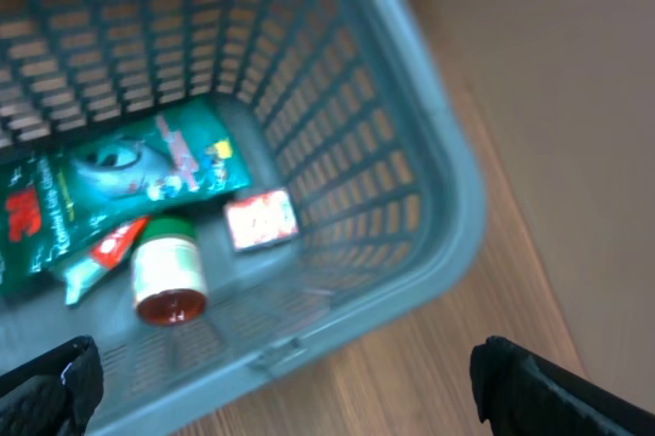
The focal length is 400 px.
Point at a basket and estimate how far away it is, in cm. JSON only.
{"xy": [30, 72], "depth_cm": 32.7}
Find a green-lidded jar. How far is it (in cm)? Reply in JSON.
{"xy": [167, 277], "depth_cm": 34.2}
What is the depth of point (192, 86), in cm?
43.8
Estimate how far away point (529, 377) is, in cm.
7.7
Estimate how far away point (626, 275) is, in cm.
49.8
